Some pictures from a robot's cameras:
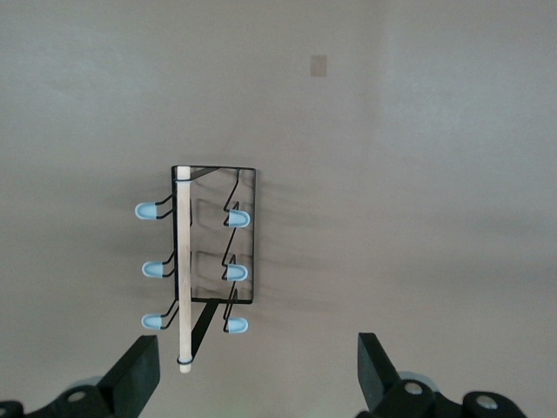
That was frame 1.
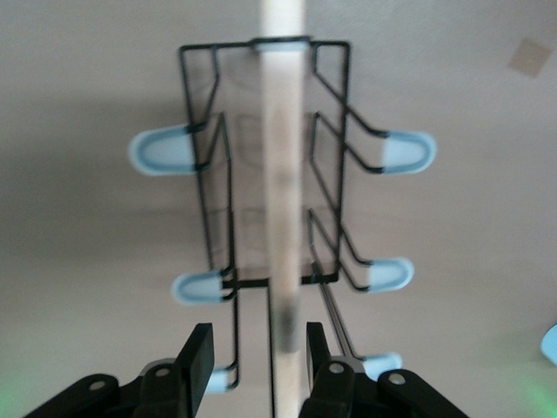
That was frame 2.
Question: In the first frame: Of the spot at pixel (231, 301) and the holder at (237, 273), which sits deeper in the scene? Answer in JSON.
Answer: {"result": "spot at pixel (231, 301)"}

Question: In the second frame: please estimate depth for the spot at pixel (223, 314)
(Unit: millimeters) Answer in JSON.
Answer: {"result_mm": 376}

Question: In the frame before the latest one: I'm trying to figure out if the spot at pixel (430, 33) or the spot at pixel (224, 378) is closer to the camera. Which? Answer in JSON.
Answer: {"result": "spot at pixel (430, 33)"}

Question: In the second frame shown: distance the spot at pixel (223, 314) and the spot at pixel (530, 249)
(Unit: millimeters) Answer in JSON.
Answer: {"result_mm": 345}

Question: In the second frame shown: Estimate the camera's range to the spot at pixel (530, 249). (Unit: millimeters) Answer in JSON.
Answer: {"result_mm": 365}

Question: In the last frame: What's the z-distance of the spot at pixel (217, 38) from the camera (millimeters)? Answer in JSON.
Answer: {"result_mm": 257}

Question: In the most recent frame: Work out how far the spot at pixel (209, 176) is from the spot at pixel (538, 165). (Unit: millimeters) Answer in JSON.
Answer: {"result_mm": 313}

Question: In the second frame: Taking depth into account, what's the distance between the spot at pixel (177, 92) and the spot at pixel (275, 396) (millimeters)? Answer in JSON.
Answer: {"result_mm": 234}

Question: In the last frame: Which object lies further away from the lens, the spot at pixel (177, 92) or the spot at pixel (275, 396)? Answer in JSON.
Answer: {"result": "spot at pixel (177, 92)"}

